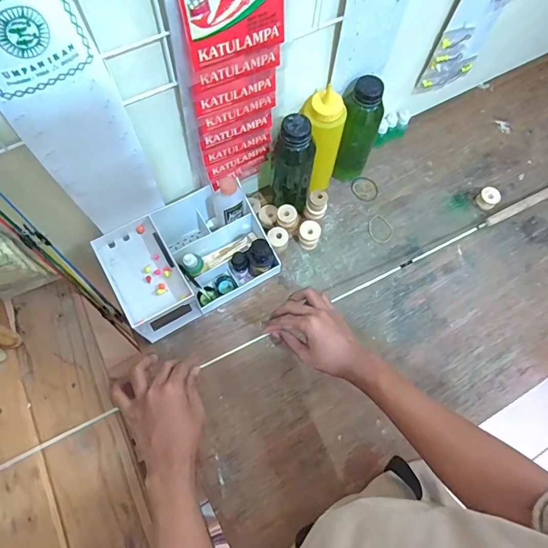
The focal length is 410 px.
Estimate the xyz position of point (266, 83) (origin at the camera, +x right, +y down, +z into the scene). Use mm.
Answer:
(-8, -215, 463)

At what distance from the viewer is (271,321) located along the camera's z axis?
55.0cm

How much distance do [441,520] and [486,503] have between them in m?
0.065

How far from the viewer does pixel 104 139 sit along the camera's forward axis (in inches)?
15.93

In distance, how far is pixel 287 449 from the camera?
0.576m

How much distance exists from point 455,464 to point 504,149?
602 mm

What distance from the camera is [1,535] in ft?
1.487

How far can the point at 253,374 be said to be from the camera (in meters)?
0.599

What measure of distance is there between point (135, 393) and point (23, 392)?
0.515ft

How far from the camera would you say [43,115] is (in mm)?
345

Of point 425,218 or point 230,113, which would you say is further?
point 425,218

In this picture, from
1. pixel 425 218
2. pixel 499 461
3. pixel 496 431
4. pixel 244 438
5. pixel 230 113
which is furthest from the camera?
pixel 496 431

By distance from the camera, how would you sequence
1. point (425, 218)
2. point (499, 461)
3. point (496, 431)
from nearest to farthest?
1. point (499, 461)
2. point (425, 218)
3. point (496, 431)

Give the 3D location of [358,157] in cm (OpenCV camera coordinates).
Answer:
(14.0, -19.3, 68.0)

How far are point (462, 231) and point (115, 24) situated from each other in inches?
23.28

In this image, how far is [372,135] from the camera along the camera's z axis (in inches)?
25.51

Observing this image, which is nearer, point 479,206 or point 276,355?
point 276,355

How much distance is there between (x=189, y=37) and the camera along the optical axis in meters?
0.371

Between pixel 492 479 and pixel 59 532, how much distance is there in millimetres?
459

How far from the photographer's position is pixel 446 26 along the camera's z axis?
593 mm

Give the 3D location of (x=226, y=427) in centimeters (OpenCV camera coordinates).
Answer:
(-6.7, 21.6, 57.4)

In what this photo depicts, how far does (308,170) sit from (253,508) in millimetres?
479

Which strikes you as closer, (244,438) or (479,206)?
(244,438)
